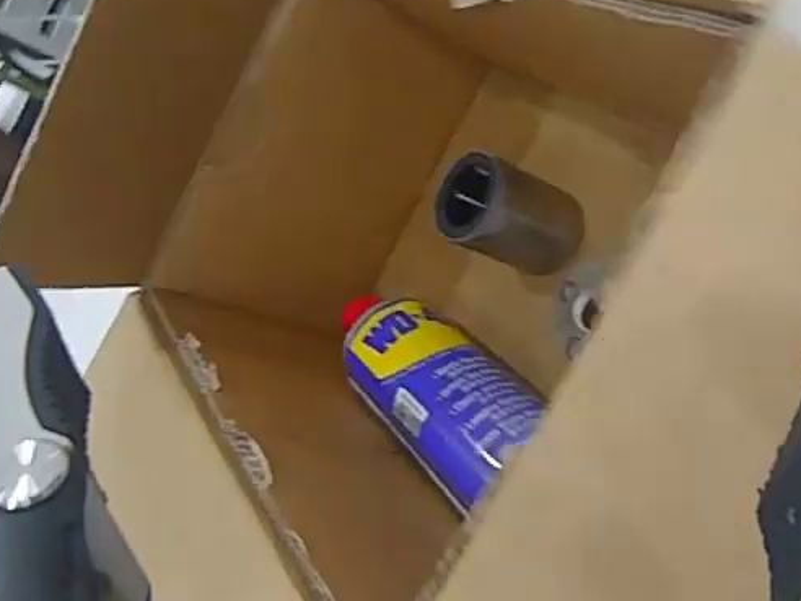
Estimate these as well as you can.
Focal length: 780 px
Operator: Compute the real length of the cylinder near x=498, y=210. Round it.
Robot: 8cm
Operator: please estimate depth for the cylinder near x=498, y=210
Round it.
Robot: 39cm
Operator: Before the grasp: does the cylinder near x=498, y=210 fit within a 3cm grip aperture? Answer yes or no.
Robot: no
